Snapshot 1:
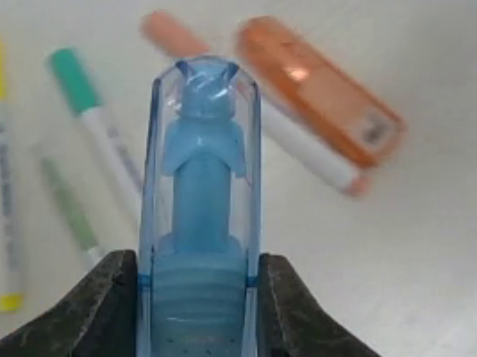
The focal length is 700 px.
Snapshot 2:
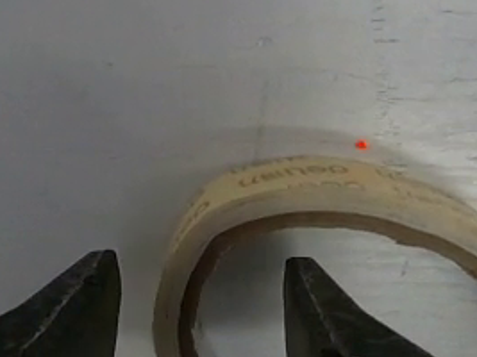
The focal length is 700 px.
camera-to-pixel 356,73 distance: 14 cm
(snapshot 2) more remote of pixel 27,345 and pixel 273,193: pixel 273,193
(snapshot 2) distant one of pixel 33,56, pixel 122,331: pixel 122,331
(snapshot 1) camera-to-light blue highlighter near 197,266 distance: 14 cm
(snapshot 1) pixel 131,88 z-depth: 32 cm
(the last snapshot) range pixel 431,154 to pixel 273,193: 4 cm
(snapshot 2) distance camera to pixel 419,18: 14 cm
